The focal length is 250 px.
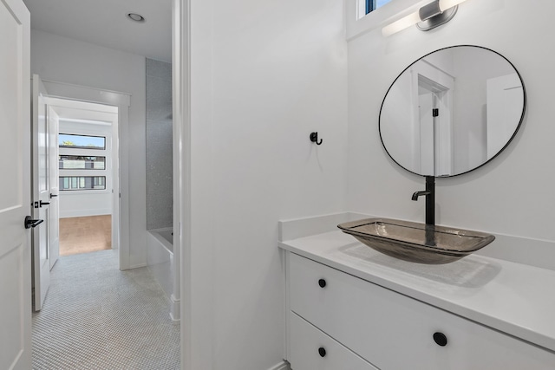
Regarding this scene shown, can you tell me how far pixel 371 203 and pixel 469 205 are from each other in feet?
1.70

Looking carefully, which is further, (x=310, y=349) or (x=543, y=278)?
(x=310, y=349)

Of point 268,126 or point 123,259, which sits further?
point 123,259

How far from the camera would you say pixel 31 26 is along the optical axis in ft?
8.32

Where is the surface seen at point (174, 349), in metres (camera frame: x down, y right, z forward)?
(1.11, -0.70, 1.72)

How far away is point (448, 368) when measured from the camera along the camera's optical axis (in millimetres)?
791

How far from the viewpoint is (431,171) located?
136 cm

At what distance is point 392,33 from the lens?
1490 millimetres

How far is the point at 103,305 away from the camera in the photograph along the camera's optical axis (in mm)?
2291

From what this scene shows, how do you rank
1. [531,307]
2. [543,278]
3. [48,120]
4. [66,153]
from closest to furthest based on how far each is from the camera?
[531,307]
[543,278]
[48,120]
[66,153]

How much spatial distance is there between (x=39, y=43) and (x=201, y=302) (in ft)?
10.6

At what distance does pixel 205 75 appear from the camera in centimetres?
113

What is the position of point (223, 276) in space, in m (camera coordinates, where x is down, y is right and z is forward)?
(0.44, -0.26, 1.22)

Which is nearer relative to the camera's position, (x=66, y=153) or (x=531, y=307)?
(x=531, y=307)

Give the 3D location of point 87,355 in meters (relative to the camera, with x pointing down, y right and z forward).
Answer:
(1.10, -1.23, 1.64)

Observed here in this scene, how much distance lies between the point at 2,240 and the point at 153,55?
2809 mm

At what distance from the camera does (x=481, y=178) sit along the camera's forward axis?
1197 millimetres

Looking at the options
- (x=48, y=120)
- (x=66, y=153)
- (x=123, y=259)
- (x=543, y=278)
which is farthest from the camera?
(x=66, y=153)

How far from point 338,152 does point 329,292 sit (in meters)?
0.91

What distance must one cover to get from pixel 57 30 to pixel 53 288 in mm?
2645

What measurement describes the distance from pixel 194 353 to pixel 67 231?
5.57m

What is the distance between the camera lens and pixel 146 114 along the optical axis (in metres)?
3.25

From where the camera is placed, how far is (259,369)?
134cm
